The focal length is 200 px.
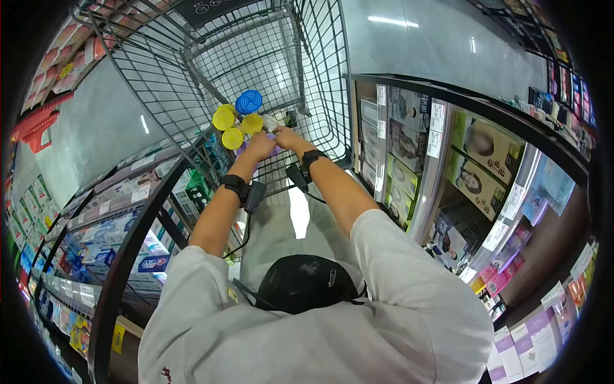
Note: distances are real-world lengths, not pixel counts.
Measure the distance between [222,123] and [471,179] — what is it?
752 millimetres

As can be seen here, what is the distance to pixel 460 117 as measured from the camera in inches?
15.30

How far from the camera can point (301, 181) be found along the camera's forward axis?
44.8cm

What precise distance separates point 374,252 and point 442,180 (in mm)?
487

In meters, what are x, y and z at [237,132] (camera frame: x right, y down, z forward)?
(-0.207, -0.185, 0.559)

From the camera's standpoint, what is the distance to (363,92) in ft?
2.976

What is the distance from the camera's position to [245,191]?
0.410m

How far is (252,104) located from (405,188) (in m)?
0.655

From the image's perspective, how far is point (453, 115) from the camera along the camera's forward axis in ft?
1.342

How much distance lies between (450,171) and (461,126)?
15.9cm

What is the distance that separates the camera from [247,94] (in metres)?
0.509

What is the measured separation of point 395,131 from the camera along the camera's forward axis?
0.710 metres

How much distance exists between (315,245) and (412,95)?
0.574 metres

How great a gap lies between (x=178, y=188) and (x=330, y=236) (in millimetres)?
598

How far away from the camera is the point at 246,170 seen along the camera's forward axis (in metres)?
0.424

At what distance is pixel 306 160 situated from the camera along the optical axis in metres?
0.436

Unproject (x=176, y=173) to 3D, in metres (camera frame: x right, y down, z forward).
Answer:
(-0.337, -0.051, 0.438)

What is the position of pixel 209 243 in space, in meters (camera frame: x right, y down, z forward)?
(-0.173, 0.093, 0.322)
